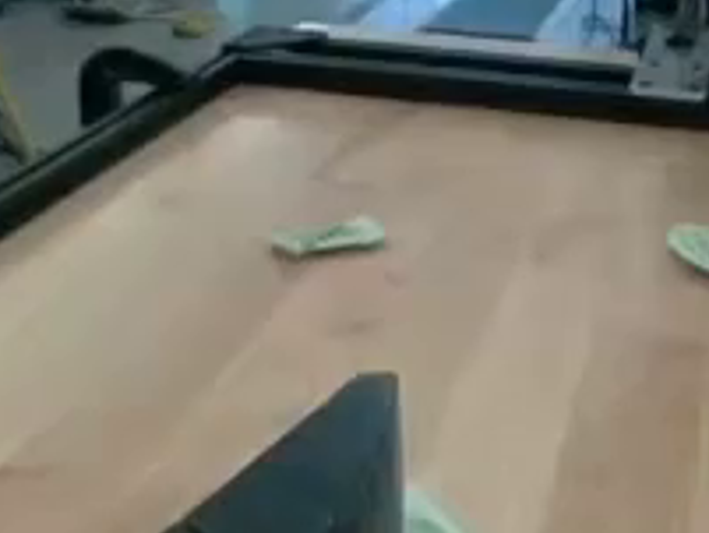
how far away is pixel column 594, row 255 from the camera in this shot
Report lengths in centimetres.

57.7 cm

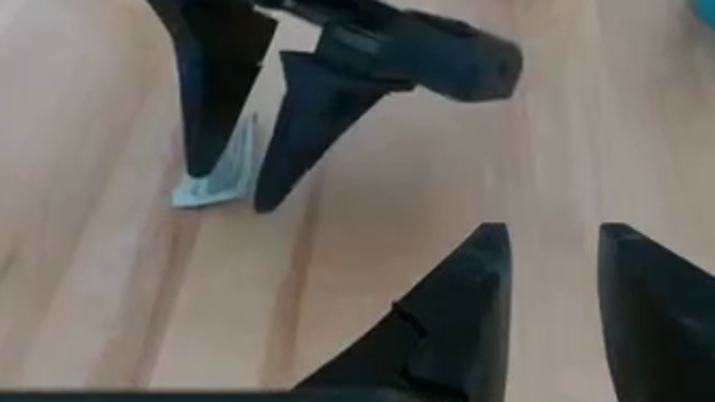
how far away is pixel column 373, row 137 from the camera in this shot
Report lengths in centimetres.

32.6 cm

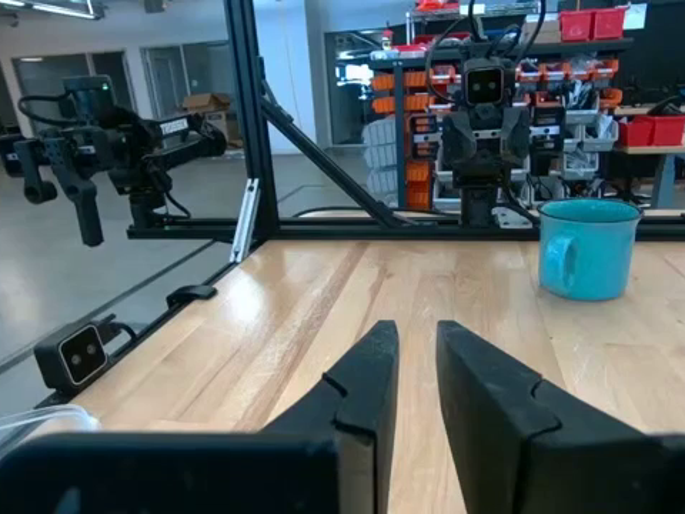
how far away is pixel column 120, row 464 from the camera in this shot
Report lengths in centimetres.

3.6 cm

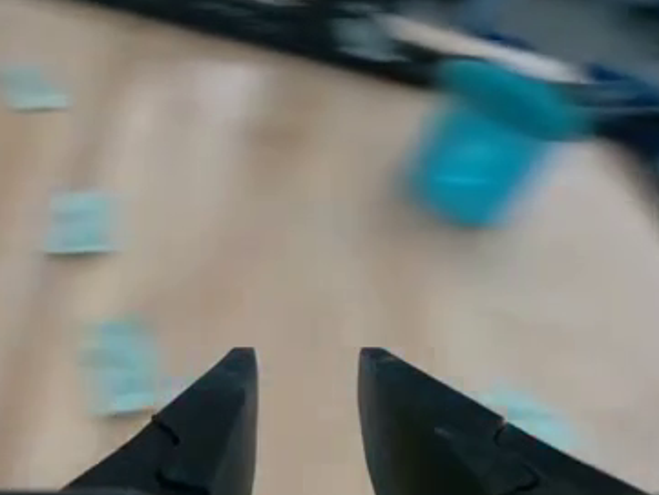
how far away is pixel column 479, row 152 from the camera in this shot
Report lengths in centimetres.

44.3 cm

